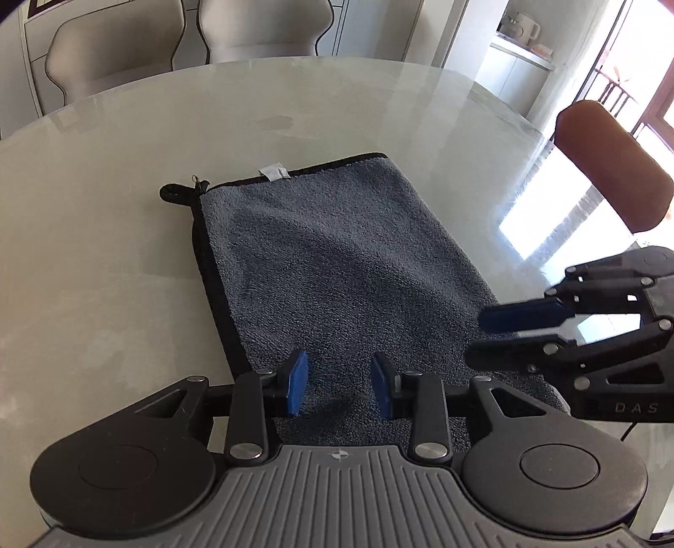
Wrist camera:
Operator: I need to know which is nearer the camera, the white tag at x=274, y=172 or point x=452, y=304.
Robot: point x=452, y=304
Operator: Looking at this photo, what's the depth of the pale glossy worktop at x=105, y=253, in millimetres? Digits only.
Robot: 192
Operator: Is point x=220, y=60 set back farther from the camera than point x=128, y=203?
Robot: Yes
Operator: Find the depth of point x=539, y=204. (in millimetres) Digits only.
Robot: 340
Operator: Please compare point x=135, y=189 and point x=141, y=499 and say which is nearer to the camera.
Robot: point x=141, y=499
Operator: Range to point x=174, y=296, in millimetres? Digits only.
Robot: 187
